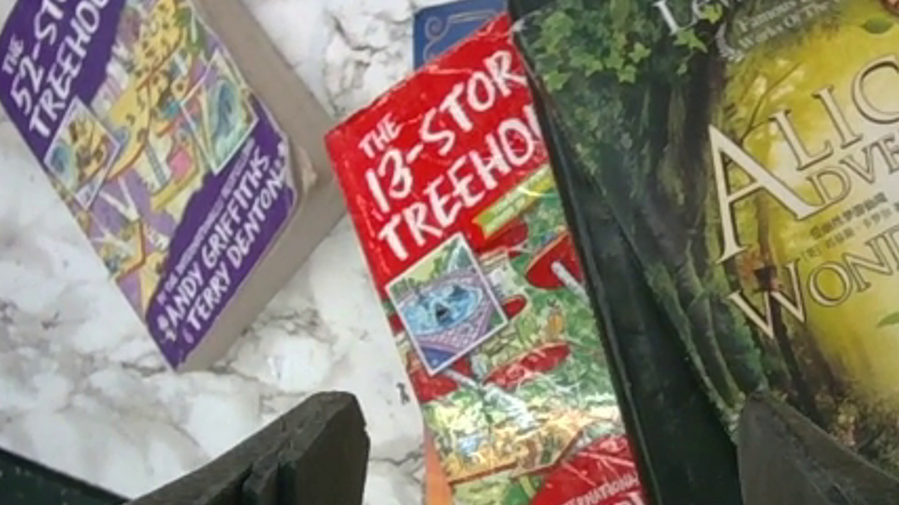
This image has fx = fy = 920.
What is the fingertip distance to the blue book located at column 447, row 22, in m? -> Around 0.235 meters, I'd say.
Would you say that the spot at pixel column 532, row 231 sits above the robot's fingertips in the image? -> Yes.
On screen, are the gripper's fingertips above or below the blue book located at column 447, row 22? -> In the image, the gripper's fingertips are below the blue book located at column 447, row 22.
